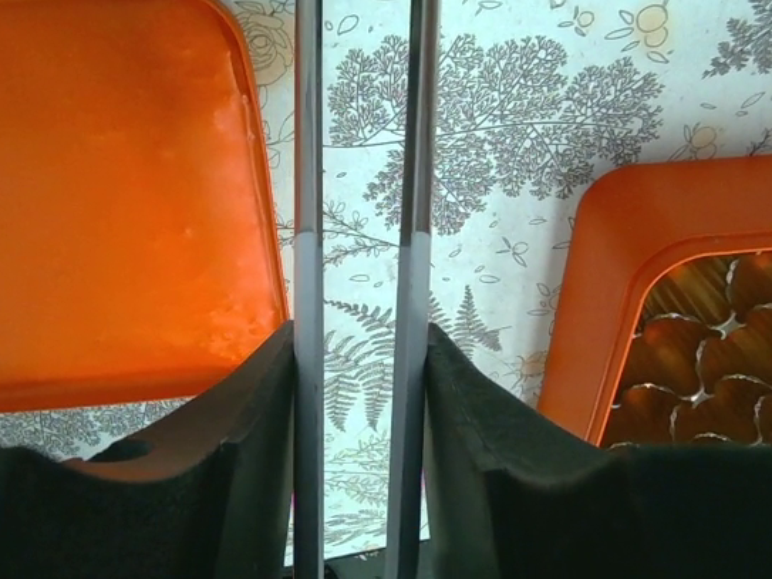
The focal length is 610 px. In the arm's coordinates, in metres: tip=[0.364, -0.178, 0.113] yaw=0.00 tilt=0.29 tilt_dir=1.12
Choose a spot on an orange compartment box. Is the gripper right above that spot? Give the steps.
Orange compartment box: at (764, 309)
Spot straight below the gripper: (329, 141)
Error right in the image ≈ 0.175 m
Error up in the image ≈ -0.062 m
Image right, in the arm's axes = (cos(yaw), sin(yaw)) = (cos(0.00), sin(0.00)) = (1.000, 0.000)
Image up, in the arm's axes = (-sin(yaw), cos(yaw)) = (0.000, 1.000)
Move = error right · image right + error up · image up = 0.175 · (1.000, 0.000) + (-0.062) · (0.000, 1.000) = (0.175, -0.062) m
Goal = tip + move = (0.364, -0.178) + (0.175, -0.062) = (0.539, -0.240) m
Distance to move = √(0.175² + (-0.062)²) = 0.186 m
Lined up (within 0.02 m)? 0.186 ≥ 0.02, so no
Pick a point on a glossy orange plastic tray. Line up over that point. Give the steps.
Glossy orange plastic tray: at (23, 224)
Spot straight below the gripper: (329, 141)
Error right in the image ≈ -0.123 m
Error up in the image ≈ -0.030 m
Image right, in the arm's axes = (cos(yaw), sin(yaw)) = (cos(0.00), sin(0.00)) = (1.000, 0.000)
Image up, in the arm's axes = (-sin(yaw), cos(yaw)) = (0.000, 1.000)
Move = error right · image right + error up · image up = -0.123 · (1.000, 0.000) + (-0.030) · (0.000, 1.000) = (-0.123, -0.030) m
Goal = tip + move = (0.364, -0.178) + (-0.123, -0.030) = (0.241, -0.208) m
Distance to move = √((-0.123)² + (-0.030)²) = 0.127 m
Lined up already (within 0.02 m)? 0.127 ≥ 0.02, so no
